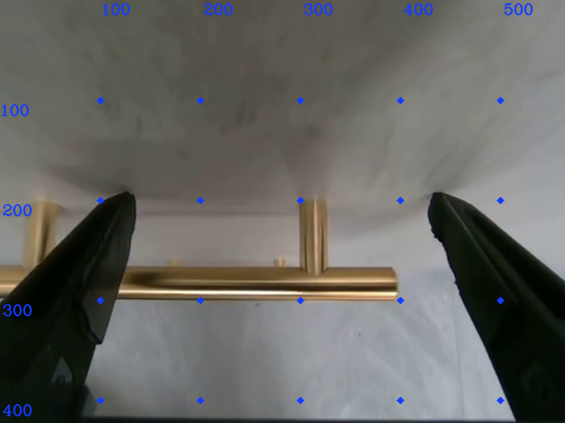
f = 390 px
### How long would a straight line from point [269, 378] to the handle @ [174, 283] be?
approximately 40.7 cm

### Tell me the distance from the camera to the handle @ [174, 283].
approximately 13.0 cm

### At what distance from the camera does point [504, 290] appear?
approximately 9.3 cm

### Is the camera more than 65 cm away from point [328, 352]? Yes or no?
no

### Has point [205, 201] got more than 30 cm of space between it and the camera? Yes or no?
no

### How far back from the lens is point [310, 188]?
approximately 13.1 cm

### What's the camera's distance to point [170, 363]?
approximately 48.8 cm

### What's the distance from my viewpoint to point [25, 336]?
approximately 7.0 cm

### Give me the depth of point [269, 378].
approximately 49.2 cm

